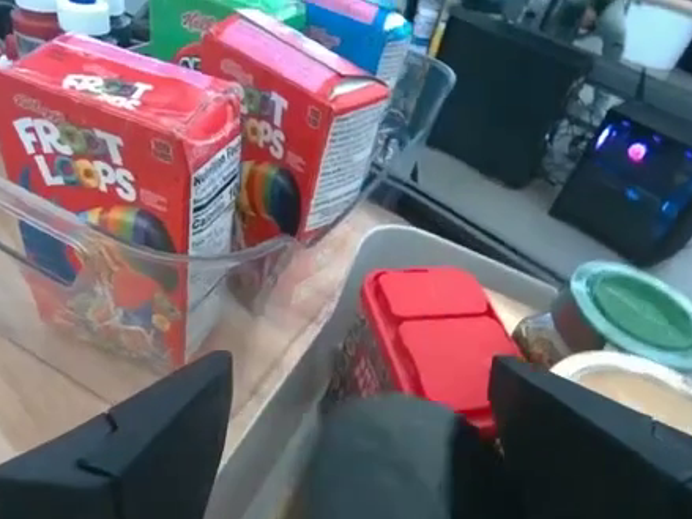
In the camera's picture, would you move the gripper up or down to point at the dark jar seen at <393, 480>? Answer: Down
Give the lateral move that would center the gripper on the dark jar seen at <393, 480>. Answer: Right: 0.2 cm
